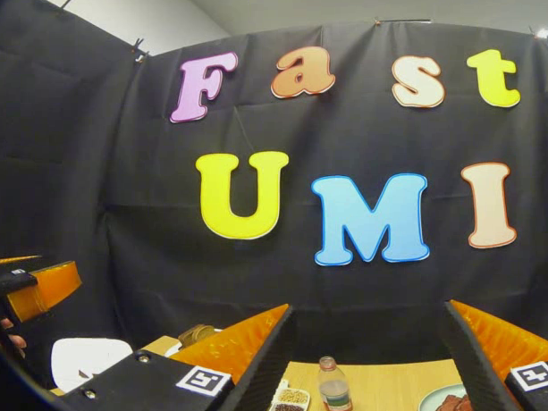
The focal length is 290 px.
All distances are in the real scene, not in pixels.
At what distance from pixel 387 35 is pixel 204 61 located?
2.465ft

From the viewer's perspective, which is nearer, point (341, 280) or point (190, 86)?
point (341, 280)

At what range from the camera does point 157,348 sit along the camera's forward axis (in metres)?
0.816

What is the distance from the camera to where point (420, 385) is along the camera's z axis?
1.637 ft

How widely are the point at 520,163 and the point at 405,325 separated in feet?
2.240

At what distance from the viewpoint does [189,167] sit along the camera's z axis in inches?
39.39

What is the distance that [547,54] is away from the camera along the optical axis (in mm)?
570

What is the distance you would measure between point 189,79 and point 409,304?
1210 millimetres

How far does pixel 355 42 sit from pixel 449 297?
41.31 inches

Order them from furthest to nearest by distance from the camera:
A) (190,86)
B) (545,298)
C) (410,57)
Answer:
(190,86), (410,57), (545,298)

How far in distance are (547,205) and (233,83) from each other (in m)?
1.201

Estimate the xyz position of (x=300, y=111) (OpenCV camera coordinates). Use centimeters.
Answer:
(7.6, -35.0, 90.1)

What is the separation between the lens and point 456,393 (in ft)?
1.348

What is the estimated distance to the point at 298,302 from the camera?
84.8cm

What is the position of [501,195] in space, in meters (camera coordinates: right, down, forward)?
(0.655, -0.025, 0.648)

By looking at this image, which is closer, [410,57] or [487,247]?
[487,247]

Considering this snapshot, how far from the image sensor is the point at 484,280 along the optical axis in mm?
642

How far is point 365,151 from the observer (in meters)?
0.817

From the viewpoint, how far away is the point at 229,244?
942 mm

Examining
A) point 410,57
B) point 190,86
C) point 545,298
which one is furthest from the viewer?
point 190,86

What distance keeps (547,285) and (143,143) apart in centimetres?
153.5

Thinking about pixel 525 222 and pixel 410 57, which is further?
pixel 410 57

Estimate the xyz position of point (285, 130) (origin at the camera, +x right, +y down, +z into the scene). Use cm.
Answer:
(3.0, -27.2, 91.0)
